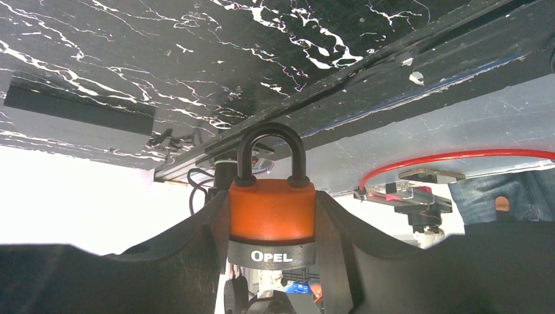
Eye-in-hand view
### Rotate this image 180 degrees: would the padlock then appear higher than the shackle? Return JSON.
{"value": "yes"}

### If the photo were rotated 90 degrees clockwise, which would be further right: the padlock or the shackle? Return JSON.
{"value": "the shackle"}

